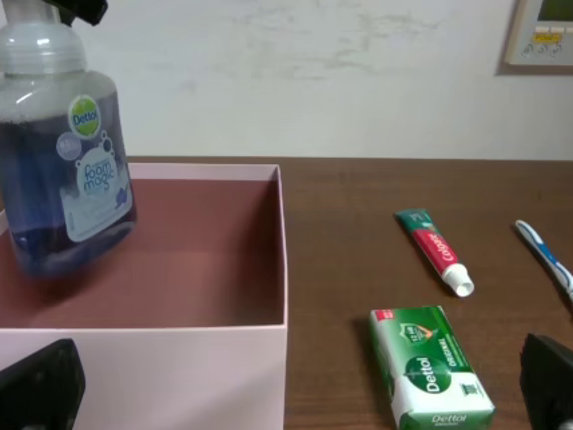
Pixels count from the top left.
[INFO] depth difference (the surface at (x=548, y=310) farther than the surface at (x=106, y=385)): 0.14 m
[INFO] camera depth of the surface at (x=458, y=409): 0.25 m
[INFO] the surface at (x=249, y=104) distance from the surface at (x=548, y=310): 0.42 m
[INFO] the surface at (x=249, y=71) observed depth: 0.57 m
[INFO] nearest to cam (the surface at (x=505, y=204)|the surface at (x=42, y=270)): the surface at (x=42, y=270)
